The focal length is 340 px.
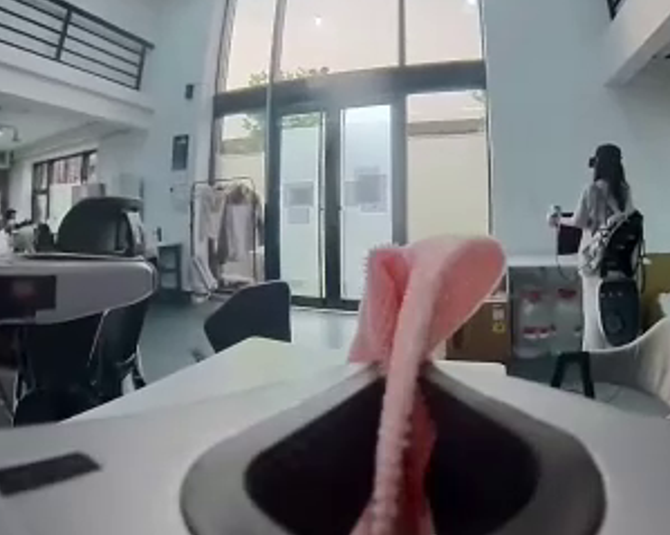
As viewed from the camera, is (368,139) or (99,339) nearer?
(99,339)

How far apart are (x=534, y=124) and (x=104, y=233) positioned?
333.2 centimetres

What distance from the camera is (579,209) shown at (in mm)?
1780

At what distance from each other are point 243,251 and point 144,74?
3.33 m

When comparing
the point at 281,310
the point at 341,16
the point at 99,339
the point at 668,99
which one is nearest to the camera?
the point at 99,339

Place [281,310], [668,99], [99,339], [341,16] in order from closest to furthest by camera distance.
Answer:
[99,339], [281,310], [668,99], [341,16]

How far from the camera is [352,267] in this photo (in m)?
3.90

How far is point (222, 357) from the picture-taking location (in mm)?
893

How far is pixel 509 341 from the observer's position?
2.35 metres

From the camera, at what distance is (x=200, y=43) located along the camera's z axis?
4.04 metres

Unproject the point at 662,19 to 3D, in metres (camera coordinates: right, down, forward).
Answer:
(2.127, -1.569, 1.188)

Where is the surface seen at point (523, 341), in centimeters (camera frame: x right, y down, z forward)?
(143.9, 63.1, 242.4)

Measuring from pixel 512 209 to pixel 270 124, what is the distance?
302.2 centimetres

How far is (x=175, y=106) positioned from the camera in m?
4.25

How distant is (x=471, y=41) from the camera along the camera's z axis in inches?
116.54

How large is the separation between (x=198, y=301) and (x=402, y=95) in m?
3.62

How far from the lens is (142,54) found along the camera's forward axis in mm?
4294

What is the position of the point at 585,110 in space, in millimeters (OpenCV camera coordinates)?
(2363, -1425, 2416)

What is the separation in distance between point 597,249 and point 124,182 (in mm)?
5497

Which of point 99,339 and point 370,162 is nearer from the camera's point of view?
point 99,339

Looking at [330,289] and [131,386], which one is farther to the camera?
[330,289]

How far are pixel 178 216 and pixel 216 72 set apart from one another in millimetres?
2038

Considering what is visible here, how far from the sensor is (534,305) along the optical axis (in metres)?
2.37
